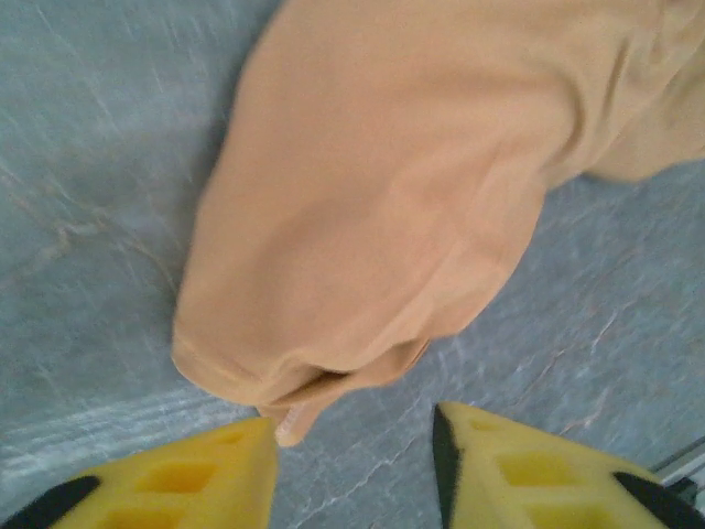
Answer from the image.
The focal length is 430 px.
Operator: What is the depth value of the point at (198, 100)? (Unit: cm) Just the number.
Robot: 16
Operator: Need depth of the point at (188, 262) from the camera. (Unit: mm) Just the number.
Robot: 157
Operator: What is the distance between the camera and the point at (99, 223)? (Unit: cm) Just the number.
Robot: 15
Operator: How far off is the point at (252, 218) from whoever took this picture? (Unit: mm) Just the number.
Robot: 156
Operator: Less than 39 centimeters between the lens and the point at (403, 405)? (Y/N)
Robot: Y
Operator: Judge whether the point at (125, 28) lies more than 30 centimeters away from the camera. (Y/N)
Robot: N
